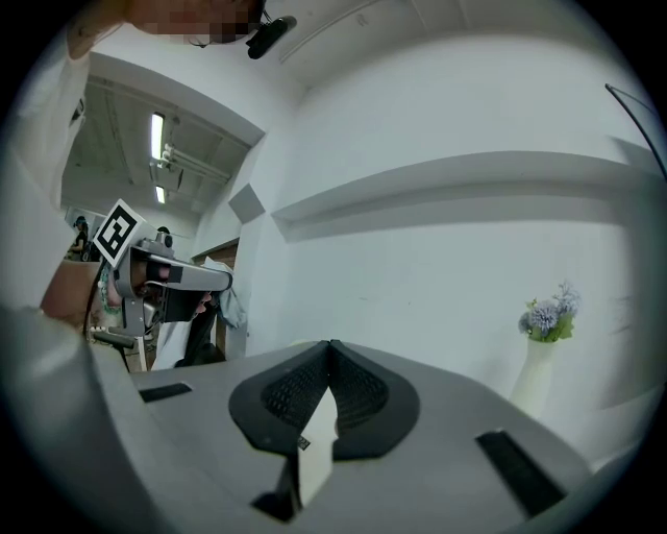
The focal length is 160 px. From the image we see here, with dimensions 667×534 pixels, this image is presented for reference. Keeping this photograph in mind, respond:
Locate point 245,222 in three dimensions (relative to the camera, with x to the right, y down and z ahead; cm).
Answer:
(-70.8, -32.3, 111.9)

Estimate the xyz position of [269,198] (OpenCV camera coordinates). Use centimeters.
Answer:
(-42.5, -41.9, 92.7)

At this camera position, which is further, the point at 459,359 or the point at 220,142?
the point at 220,142

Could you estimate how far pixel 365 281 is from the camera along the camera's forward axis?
0.65 m

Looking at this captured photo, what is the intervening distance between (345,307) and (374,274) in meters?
0.19

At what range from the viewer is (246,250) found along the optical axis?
97.9 centimetres

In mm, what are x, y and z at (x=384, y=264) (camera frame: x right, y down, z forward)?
(196, 2, 621)

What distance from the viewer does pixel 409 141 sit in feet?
1.52

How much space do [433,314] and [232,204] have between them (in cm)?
141.3

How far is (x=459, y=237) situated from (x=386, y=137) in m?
0.49

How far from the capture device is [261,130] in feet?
3.12

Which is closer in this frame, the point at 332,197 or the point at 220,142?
the point at 332,197

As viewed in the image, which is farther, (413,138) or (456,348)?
(413,138)

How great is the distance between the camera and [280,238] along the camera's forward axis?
995 mm

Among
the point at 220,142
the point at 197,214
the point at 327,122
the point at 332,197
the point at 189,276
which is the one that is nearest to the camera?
the point at 189,276

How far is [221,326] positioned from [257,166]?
55.54 inches

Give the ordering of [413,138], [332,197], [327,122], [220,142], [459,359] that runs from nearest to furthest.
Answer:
[459,359], [413,138], [332,197], [327,122], [220,142]

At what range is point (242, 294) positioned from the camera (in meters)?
0.89

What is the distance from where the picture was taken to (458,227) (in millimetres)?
475

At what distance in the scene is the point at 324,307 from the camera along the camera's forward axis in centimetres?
75.1

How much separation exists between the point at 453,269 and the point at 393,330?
306 millimetres

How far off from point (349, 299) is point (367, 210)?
424 mm

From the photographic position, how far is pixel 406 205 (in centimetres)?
60.5
